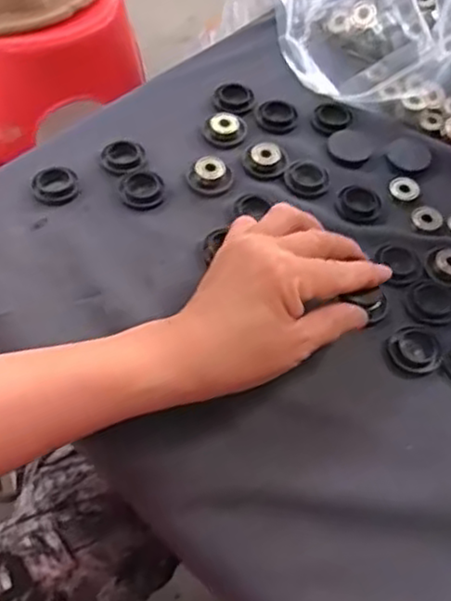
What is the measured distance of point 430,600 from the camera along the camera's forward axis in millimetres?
354

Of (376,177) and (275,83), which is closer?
(376,177)

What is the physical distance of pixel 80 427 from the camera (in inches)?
14.19

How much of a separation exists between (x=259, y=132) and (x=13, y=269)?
0.213 meters

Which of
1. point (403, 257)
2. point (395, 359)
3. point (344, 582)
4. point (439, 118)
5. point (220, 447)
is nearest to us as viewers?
point (344, 582)

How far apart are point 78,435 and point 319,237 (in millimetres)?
177

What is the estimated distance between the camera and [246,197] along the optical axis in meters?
0.509

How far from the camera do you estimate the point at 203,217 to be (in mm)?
498

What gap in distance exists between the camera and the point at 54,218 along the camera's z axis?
0.485 m

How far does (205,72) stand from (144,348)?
0.969 feet

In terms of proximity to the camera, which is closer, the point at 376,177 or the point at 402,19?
the point at 376,177

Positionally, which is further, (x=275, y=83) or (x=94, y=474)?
(x=275, y=83)

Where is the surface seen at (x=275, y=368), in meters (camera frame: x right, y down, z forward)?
(0.027, 0.037, 0.381)

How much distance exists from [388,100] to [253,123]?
0.109 metres

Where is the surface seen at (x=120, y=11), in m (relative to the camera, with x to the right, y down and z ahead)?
(-0.152, -0.417, 1.032)

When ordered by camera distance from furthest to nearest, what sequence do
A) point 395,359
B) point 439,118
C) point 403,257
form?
point 439,118, point 403,257, point 395,359

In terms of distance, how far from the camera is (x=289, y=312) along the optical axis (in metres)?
0.375

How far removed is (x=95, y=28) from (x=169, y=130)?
1.725 feet

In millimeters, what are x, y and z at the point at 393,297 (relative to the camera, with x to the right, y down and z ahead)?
(111, -2, 459)

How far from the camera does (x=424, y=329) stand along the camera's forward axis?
0.445 meters

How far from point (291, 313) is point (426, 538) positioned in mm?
140

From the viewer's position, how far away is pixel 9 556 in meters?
0.442

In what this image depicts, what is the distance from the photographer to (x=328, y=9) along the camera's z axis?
0.606 metres
